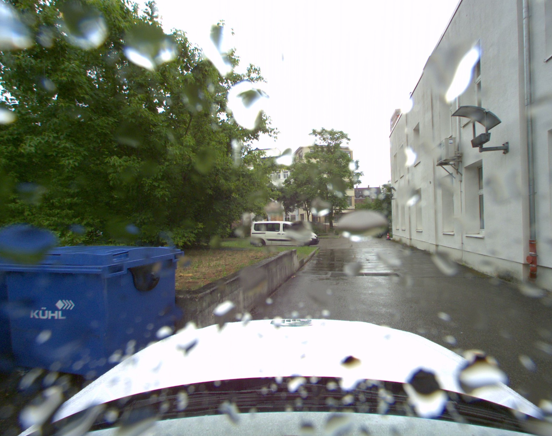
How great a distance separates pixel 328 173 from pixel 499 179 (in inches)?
1040

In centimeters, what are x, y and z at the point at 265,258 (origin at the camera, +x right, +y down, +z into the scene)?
(-23, 94, 596)

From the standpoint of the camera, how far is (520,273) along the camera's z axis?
18.3ft

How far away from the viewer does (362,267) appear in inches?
347

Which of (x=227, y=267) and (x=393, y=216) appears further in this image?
(x=393, y=216)

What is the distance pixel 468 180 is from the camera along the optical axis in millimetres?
8181

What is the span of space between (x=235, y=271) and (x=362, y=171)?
106 feet

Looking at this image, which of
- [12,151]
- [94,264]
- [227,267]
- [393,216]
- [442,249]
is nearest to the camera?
[94,264]

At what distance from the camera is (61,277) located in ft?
7.36

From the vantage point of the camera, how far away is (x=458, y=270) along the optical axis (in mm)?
7368

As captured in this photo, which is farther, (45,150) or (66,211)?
(66,211)

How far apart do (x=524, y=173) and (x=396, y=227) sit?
14.5 meters

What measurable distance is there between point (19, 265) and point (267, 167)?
6113 mm

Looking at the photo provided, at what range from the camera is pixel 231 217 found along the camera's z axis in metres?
9.33

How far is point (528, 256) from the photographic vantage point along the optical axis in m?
5.28

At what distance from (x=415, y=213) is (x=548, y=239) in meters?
9.56

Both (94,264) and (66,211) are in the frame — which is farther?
(66,211)

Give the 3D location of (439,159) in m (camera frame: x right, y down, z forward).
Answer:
(6.00, -2.13, 8.96)

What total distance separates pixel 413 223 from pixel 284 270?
11.1 meters

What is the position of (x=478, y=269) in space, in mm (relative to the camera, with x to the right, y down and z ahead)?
(6255, 1558, 7388)

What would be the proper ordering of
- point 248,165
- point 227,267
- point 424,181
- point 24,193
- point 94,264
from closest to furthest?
point 94,264, point 227,267, point 24,193, point 248,165, point 424,181

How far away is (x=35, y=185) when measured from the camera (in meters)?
6.24

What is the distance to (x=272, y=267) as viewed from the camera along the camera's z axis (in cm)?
588
